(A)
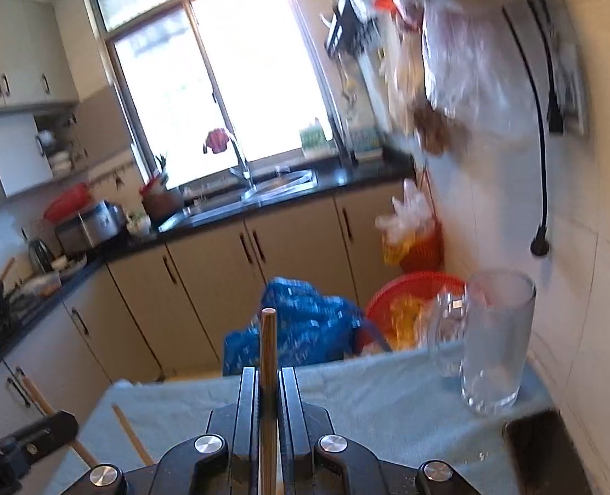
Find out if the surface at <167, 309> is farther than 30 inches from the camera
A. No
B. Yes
B
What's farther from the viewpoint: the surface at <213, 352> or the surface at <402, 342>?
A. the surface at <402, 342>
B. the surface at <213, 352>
B
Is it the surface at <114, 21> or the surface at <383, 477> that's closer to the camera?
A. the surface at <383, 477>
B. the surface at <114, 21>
A
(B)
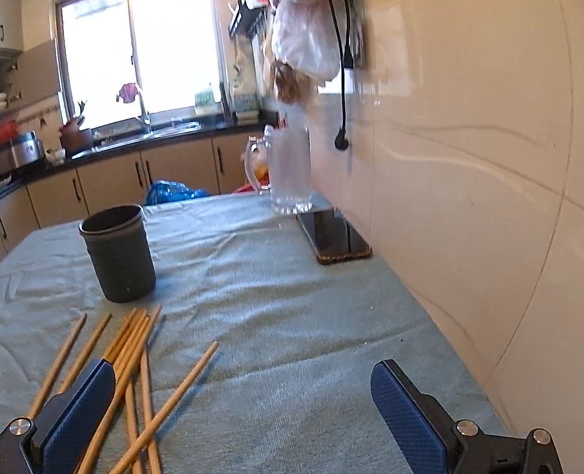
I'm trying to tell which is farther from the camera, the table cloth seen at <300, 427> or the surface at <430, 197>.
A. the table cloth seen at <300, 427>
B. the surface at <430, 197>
B
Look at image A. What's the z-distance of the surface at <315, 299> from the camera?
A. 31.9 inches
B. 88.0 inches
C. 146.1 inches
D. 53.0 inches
A
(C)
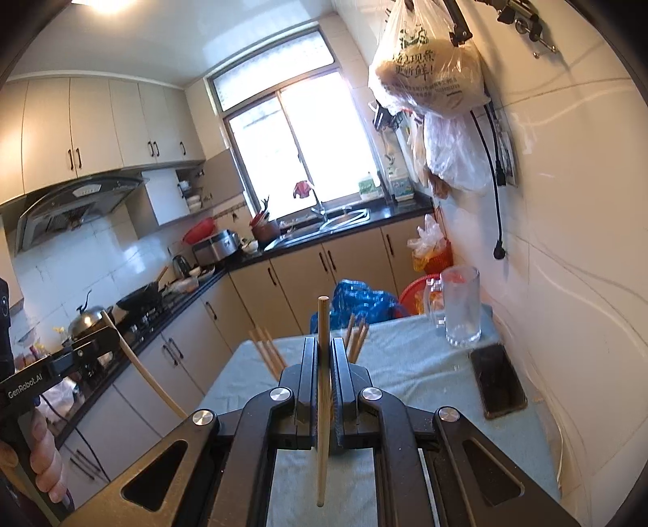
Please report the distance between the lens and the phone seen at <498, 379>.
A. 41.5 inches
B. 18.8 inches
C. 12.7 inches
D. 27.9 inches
C
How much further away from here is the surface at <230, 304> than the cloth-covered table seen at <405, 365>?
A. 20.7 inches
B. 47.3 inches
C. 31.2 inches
B
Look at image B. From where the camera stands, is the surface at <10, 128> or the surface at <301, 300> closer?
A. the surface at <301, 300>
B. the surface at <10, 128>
A
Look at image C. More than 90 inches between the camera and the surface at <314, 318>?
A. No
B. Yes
A
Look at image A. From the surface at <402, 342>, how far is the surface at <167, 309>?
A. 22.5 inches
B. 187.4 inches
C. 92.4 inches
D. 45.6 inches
D
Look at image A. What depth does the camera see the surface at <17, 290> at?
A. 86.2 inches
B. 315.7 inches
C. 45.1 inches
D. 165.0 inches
C
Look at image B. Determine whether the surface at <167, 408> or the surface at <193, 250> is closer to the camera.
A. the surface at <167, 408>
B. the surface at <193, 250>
A
